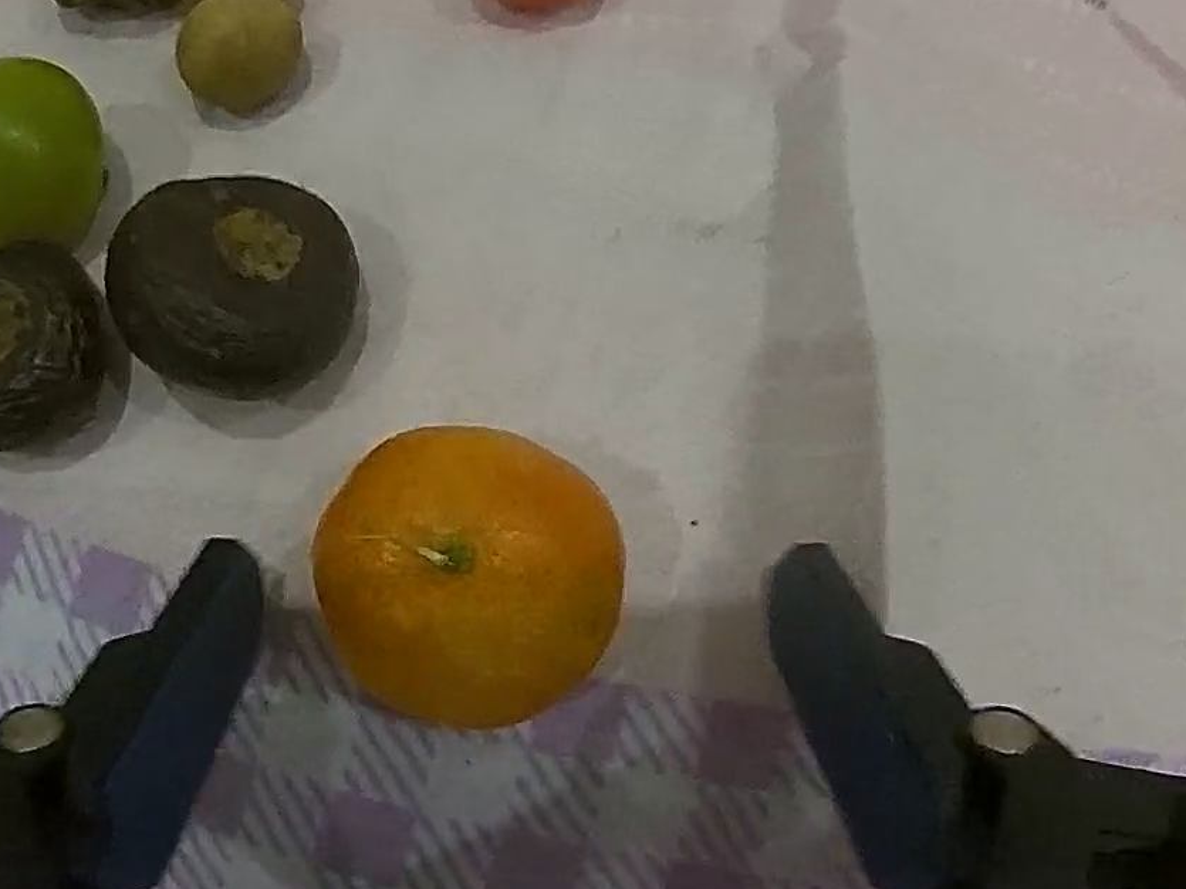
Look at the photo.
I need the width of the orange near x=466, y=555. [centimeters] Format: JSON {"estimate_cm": 4.0}
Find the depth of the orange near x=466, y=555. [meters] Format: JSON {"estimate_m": 0.103}
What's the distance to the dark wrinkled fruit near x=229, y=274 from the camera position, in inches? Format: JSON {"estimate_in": 4.9}
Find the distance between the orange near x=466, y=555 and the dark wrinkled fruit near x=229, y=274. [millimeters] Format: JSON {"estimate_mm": 55}
